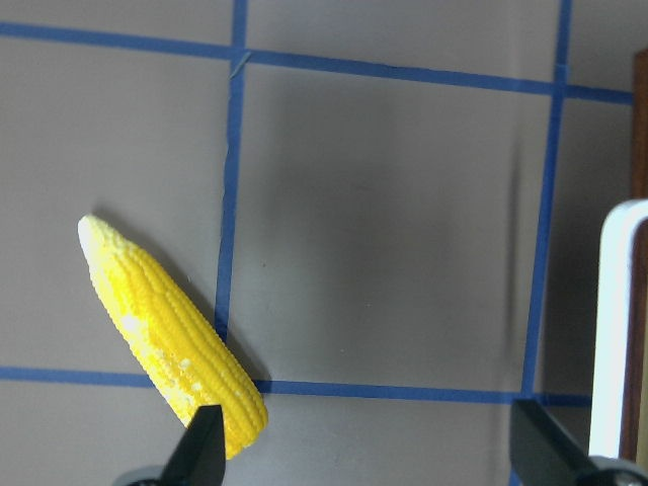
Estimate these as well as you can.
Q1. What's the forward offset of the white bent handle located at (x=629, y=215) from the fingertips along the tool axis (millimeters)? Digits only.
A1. 65

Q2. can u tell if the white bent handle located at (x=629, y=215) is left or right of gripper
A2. right

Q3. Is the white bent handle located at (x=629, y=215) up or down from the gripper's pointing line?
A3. up

